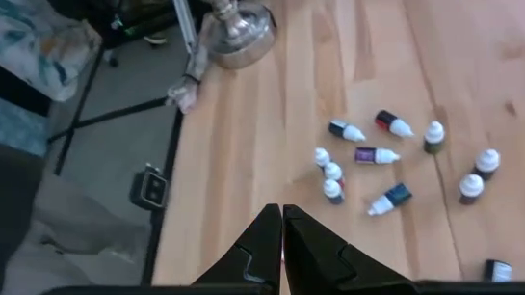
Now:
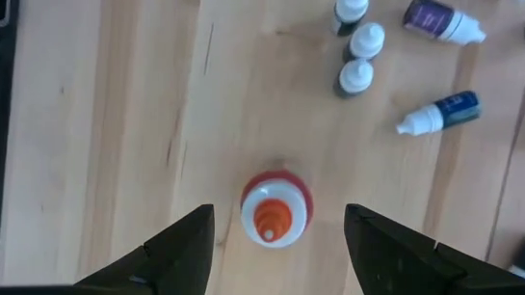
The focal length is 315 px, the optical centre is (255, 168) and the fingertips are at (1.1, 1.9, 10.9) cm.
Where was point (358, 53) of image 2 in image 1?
[328, 177]
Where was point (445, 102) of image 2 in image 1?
[389, 192]
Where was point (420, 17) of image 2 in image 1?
[360, 155]
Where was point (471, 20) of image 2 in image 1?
[387, 150]
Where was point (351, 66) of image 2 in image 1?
[325, 183]
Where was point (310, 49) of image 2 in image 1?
[312, 186]
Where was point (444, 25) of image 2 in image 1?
[374, 155]
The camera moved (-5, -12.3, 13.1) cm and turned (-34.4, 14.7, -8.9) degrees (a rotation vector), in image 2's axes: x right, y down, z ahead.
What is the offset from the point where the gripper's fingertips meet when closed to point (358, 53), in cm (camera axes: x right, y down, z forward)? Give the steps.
In image 1: (328, 177)
Lens distortion: small
Without the rotation = (328, 177) rotated by (34.4, -14.7, 8.9) degrees = (263, -25)
Disparity in x = 263 - 358 = -95 px
Pixels from centre = 263 - 255 = 8 px
Depth = (focal length × move right - pixels from centre × move ahead) / disparity = (315 × (-5) - 8 × 13.1) / (-95) = (-1575 - 104.8) / (-95) = -1679.8 / (-95) = 17.7 cm
Right of the camera = (x - centre x) × depth / focal length = (358 - 255) × 17.7 / 315 = 5.8 cm
Down from the camera = (y - centre y) × depth / focal length = (53 - 168) × 17.7 / 315 = -6.5 cm
From the fingertips = (right, down, depth) - fingertips = (5.8, -6.5, 17.7) - (1.1, 1.9, 10.9) = (4.7, -8.4, 6.8) cm
Is that point where the fingertips would close? no
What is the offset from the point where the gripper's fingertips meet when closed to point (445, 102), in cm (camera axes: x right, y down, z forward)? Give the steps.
In image 1: (389, 192)
Lens distortion: small
Without the rotation = (389, 192) rotated by (34.4, -14.7, 8.9) degrees = (320, 9)
Disparity in x = 320 - 445 = -125 px
Pixels from centre = 320 - 255 = 65 px
Depth = (focal length × move right - pixels from centre × move ahead) / disparity = (315 × (-5) - 65 × 13.1) / (-125) = (-1575 - 851.5) / (-125) = -2426.5 / (-125) = 19.4 cm
Right of the camera = (x - centre x) × depth / focal length = (445 - 255) × 19.4 / 315 = 11.7 cm
Down from the camera = (y - centre y) × depth / focal length = (102 - 168) × 19.4 / 315 = -4.1 cm
From the fingertips = (right, down, depth) - fingertips = (11.7, -4.1, 19.4) - (1.1, 1.9, 10.9) = (10.6, -6.0, 8.5) cm
Is that point where the fingertips would close? no
